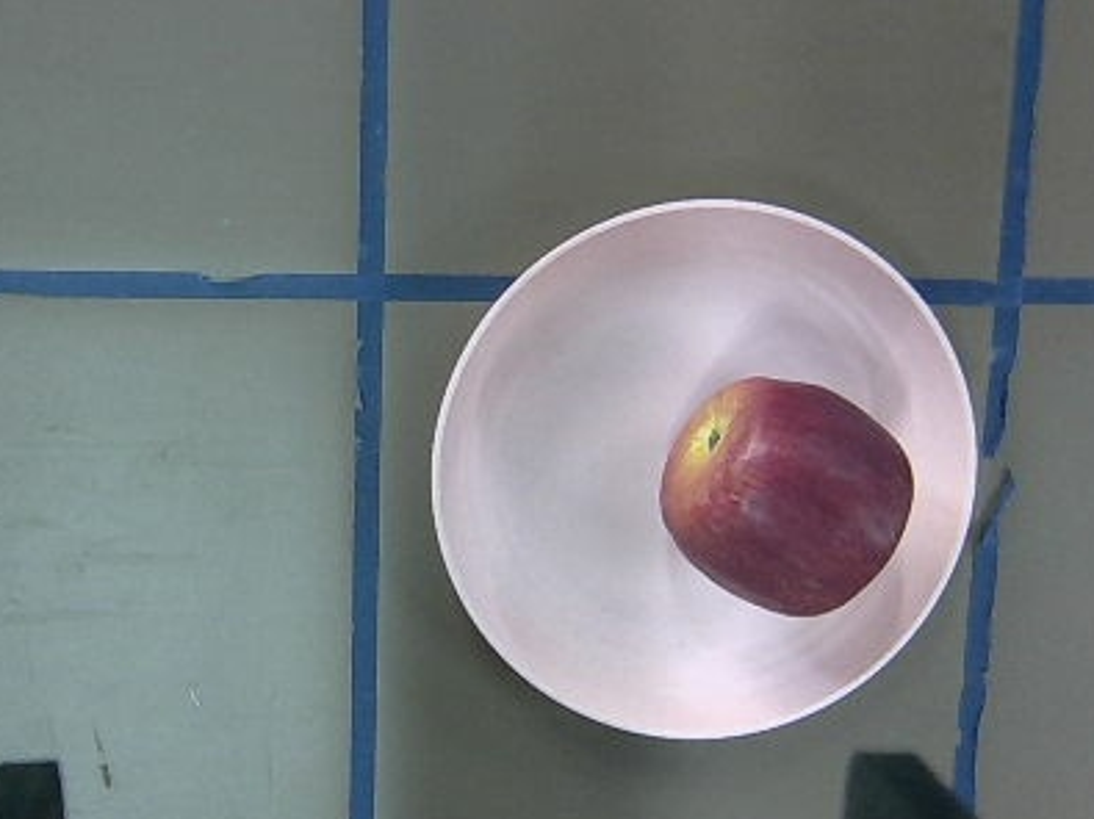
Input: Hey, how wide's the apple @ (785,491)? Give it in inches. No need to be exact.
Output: 3 inches
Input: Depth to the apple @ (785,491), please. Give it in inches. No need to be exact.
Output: 16 inches
